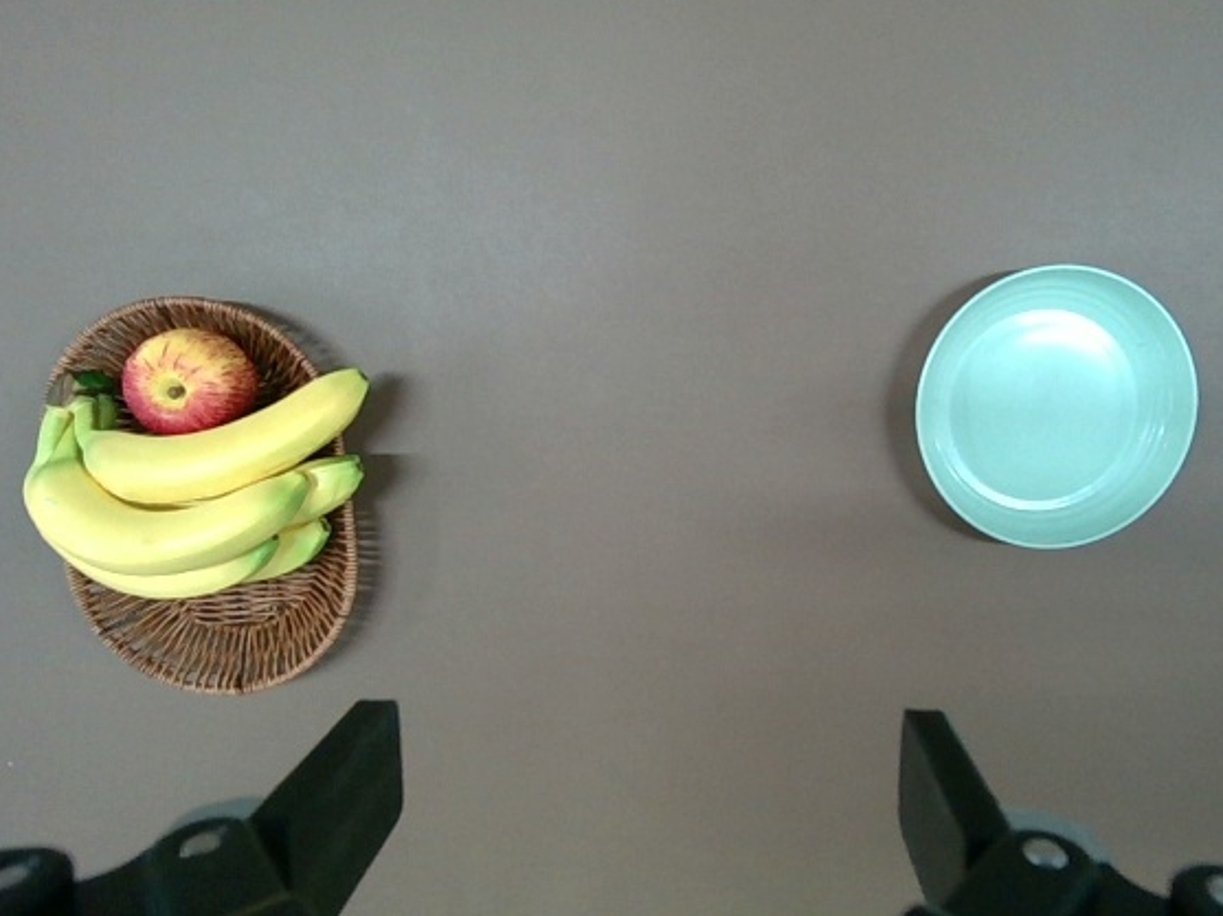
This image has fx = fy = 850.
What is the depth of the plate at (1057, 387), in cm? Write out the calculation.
Physical size: about 19.7 cm
Opposite edges: (916, 406), (1197, 406)
Apparent size = 1197 - 916 = 281 px
Distance from the camera = focal length * physical size / apparent size = 850 * 19.7 / 281 = 59.6 cm
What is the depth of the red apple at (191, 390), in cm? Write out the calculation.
Physical size: about 6.5 cm
Opposite edges: (171, 330), (204, 427)
Apparent size = sqrt((204 - 171)^2 + (427 - 330)^2) = 102 px
Distance from the camera = focal length * physical size / apparent size = 850 * 6.5 / 102 = 54.2 cm
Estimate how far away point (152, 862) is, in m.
0.101
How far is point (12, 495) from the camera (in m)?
0.610
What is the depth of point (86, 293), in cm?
59.0
